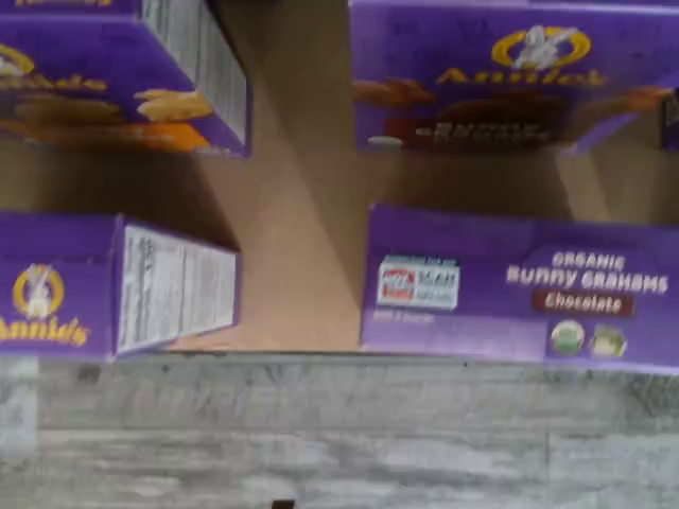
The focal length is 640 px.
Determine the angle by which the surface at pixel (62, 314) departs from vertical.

87 degrees

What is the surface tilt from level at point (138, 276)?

89 degrees

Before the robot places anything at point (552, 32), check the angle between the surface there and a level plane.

86 degrees

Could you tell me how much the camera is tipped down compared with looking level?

86 degrees

